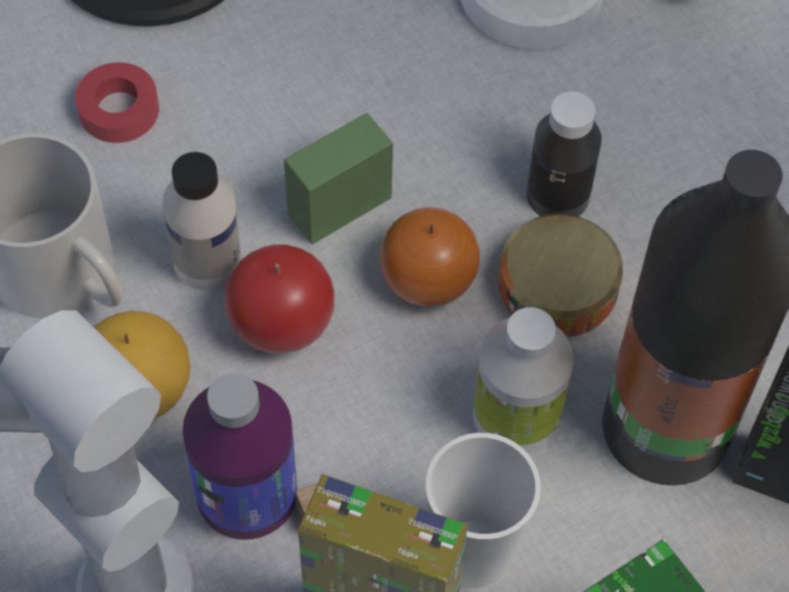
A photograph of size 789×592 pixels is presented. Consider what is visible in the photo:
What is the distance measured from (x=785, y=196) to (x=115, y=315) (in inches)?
19.49

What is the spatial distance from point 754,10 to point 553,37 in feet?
0.545

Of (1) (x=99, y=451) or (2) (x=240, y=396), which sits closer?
(1) (x=99, y=451)

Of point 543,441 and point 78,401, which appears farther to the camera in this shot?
point 543,441

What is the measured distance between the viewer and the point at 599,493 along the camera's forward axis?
3.870 feet

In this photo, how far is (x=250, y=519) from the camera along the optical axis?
113.0 cm

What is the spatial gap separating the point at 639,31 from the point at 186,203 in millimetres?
410

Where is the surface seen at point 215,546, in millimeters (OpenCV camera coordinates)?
(-117, 163, 1157)

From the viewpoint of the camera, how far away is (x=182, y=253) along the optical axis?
1.215 m

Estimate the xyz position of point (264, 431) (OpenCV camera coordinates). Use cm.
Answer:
(-7.8, 8.2, 106.8)

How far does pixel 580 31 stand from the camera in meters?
1.358

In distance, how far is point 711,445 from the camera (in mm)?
1136

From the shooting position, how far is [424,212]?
47.88 inches

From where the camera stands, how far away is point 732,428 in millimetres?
1131

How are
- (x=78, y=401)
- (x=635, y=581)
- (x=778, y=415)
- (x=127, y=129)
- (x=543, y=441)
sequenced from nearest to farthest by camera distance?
(x=78, y=401) < (x=635, y=581) < (x=778, y=415) < (x=543, y=441) < (x=127, y=129)

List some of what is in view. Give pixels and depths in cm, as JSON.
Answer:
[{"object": "bottle", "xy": [201, 223], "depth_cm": 117.8}]

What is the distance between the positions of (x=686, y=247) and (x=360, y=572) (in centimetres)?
25.7

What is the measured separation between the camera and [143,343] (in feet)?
3.783
